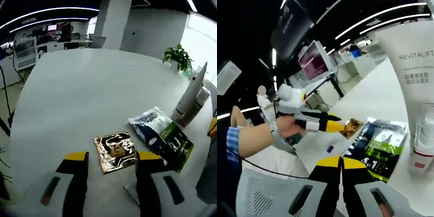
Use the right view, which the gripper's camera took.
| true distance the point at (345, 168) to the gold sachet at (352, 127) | 20.0 centimetres. |
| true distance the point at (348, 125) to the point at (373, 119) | 7.9 centimetres. |
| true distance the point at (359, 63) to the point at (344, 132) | 283.3 centimetres. |
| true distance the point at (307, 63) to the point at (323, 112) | 54.3 centimetres. |
